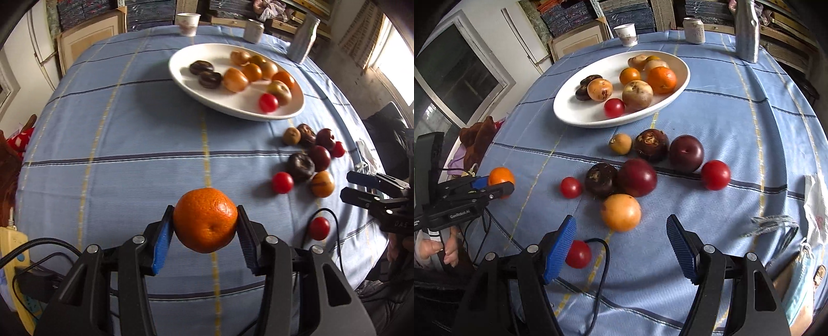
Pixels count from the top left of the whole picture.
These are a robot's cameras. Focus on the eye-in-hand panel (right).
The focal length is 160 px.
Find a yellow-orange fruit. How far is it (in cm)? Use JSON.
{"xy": [621, 212], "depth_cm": 14.2}
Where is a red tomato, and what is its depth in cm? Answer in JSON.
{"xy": [578, 254], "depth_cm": 14.0}
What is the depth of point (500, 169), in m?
0.179
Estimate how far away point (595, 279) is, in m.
0.143
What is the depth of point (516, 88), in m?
1.030
